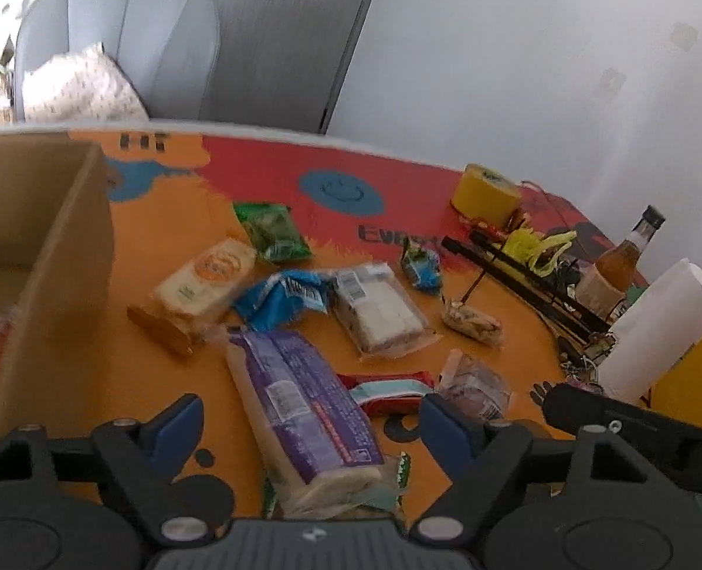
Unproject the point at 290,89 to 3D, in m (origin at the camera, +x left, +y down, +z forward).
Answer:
(0.267, -0.908, 1.869)

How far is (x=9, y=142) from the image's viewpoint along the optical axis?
178 mm

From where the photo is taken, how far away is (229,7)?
150.5cm

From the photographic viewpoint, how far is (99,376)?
212 mm

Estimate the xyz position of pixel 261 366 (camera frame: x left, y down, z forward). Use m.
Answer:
(0.045, 0.041, 0.214)

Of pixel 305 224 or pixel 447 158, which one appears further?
pixel 447 158

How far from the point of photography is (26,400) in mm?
107

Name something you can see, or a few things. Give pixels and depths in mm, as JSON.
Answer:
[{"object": "long purple packet", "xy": [301, 403], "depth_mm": 196}, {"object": "grey chair", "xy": [125, 40], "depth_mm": 785}, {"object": "open cardboard box", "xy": [78, 257], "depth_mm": 168}]

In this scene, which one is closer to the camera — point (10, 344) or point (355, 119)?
point (10, 344)

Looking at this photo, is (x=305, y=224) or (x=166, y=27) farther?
(x=166, y=27)

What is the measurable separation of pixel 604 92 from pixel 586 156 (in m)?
0.147

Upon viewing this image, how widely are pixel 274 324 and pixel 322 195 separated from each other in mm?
206

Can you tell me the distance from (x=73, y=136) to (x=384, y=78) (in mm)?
1401

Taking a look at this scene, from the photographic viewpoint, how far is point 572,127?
813 millimetres

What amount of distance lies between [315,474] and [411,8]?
1.653 metres

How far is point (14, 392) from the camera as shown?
0.325 feet

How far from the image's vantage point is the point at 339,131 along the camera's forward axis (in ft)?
6.309

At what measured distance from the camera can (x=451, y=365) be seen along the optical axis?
11.77 inches
